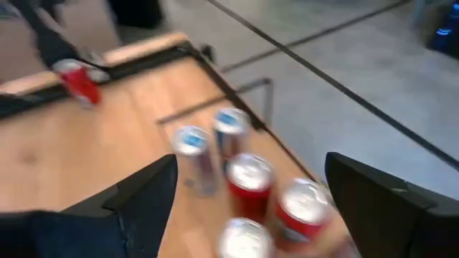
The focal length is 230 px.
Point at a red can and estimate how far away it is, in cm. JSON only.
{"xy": [303, 208], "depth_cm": 26.4}
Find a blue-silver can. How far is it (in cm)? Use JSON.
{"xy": [232, 118], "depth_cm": 34.6}
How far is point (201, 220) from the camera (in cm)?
38.3
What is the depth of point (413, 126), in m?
1.536
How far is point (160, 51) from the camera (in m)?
0.798
